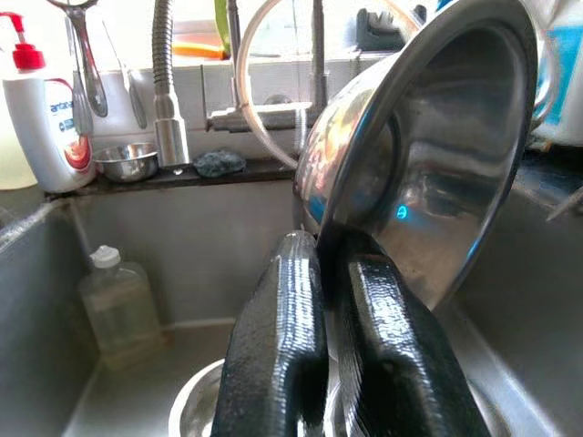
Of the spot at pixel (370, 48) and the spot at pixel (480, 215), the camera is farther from the spot at pixel (370, 48).
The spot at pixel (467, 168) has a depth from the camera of 16.5 cm.
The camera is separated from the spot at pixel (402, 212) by 17.9 cm.
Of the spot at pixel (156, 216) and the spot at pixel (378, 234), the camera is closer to the spot at pixel (378, 234).
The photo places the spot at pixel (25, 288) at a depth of 36.8 cm.
